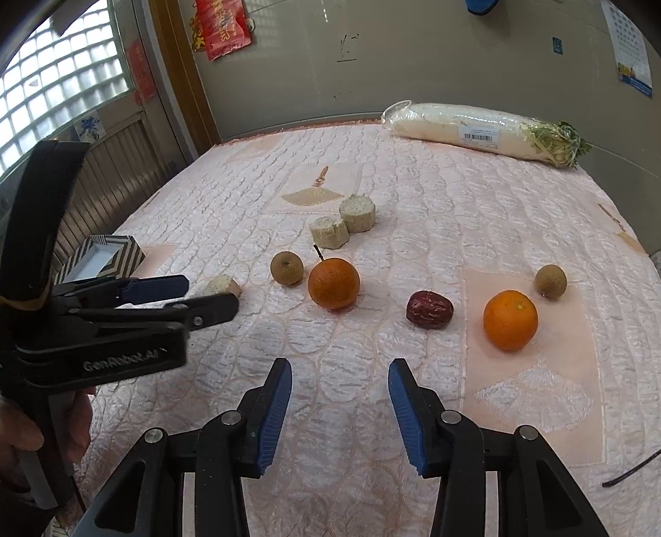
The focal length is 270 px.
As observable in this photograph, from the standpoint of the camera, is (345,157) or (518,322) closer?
(518,322)

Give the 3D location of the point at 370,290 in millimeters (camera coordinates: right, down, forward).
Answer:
(28, 15, 185)

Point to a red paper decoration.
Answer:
[222,21]

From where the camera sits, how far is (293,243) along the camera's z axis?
238mm

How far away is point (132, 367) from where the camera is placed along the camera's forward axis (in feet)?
0.265

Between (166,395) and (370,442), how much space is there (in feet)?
0.465

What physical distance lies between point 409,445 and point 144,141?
33.80 inches

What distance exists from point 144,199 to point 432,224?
2.441 ft

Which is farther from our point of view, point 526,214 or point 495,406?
point 526,214

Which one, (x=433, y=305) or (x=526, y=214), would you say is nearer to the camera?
(x=433, y=305)

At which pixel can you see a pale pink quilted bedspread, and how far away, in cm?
(420, 198), 25.6 cm

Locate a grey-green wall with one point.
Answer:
(377, 54)

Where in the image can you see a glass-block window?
[58, 79]

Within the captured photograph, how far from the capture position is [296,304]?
187mm

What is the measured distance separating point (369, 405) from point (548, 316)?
0.136 meters

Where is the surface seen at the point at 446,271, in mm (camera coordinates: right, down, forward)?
(85, 1, 185)

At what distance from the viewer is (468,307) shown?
159 mm

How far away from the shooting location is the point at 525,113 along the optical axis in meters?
0.469

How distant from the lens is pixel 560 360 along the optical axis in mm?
114

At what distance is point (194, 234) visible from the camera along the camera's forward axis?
29.0cm

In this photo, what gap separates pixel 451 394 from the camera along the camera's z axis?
0.400ft
